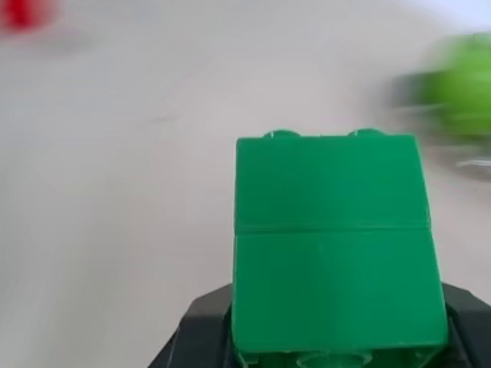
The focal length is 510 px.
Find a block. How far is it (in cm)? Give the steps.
Position in the image: (334, 260)
Edge pixels: (233, 263), (436, 258)
Apparent span = √((436 - 233)² + (263 - 258)²) = 203 px
Real span ≈ 3.1 cm
Depth = focal length × real span / apparent span = 510 × 3.1 / 203 = 7.8 cm
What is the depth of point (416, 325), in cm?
7.3
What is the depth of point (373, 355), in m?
0.083
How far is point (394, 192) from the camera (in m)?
0.083
